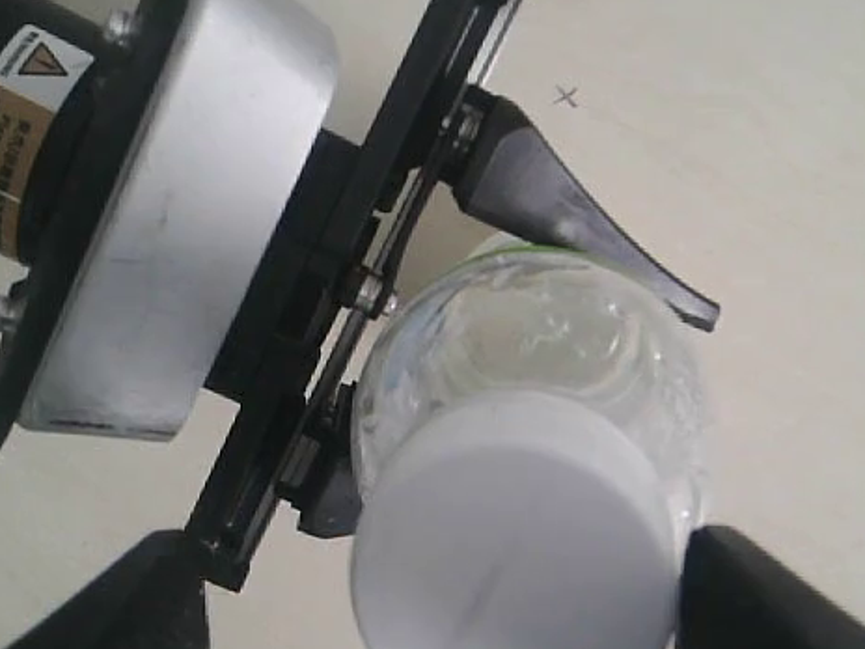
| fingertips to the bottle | 1.1 centimetres to the right, 2.4 centimetres up and 0.3 centimetres forward |
